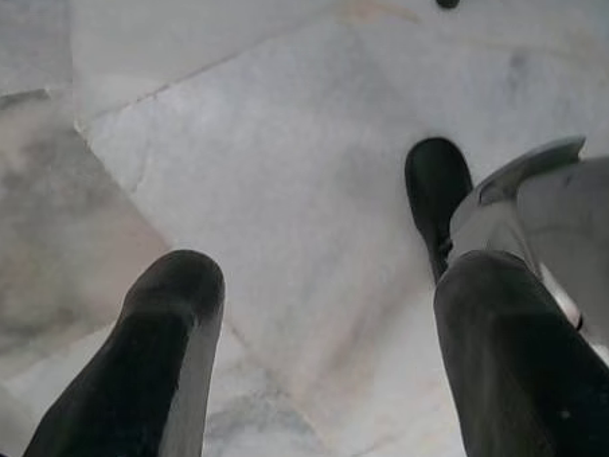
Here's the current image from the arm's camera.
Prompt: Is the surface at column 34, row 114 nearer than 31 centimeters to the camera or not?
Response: No

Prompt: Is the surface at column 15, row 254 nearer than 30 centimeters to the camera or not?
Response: No

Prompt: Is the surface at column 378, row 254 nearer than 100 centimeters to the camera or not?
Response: Yes

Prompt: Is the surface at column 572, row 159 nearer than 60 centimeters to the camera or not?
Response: Yes

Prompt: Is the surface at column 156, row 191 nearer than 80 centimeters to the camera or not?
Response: Yes

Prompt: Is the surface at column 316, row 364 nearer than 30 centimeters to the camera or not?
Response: No

